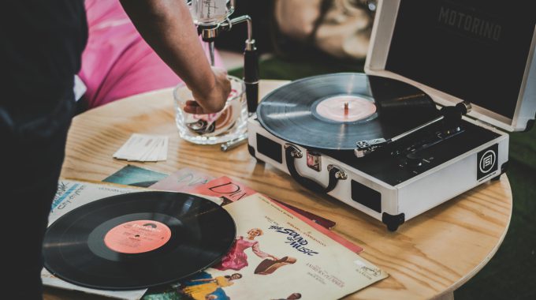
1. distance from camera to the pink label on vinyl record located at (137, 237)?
Approximately 1.34 metres
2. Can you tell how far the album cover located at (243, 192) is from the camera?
Approximately 1.52 metres
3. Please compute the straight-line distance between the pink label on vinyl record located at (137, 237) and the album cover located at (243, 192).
Approximately 0.23 metres
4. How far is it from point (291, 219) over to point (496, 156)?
Approximately 0.34 metres
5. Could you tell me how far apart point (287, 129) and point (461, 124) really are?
Approximately 0.28 metres
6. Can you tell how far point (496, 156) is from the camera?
Approximately 1.48 metres
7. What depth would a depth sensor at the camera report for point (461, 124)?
Approximately 1.51 metres
